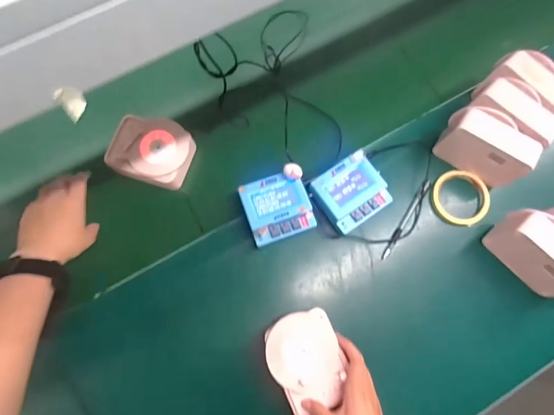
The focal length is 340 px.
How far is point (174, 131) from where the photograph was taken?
1.870 ft

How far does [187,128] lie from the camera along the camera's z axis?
645mm

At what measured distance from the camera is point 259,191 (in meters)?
0.537

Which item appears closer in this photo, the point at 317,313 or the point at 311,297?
the point at 317,313

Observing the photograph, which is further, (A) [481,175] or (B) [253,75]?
(B) [253,75]

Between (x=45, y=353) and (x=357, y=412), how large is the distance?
428mm

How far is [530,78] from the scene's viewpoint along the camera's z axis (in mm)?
527

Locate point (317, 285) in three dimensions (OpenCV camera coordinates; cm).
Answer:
(6.7, 12.9, 55.2)

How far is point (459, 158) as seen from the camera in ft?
1.859

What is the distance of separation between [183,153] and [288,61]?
0.280 metres

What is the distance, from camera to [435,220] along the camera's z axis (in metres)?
0.569

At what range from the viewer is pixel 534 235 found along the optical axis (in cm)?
46.7

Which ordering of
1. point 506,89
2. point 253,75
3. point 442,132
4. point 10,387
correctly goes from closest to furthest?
point 10,387 → point 506,89 → point 442,132 → point 253,75

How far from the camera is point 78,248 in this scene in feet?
1.376

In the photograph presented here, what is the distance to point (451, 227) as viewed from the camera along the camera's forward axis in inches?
22.48

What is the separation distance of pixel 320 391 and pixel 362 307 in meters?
0.146

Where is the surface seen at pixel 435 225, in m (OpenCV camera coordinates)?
(0.269, 0.031, 0.569)

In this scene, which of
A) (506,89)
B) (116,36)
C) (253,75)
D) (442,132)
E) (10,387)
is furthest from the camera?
(253,75)

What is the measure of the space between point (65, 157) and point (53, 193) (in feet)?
0.652

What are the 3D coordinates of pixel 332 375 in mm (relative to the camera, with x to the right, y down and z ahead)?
(78, 236, 471)

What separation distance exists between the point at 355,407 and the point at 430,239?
29.1cm

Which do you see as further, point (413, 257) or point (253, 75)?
point (253, 75)

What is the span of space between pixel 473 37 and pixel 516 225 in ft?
1.348
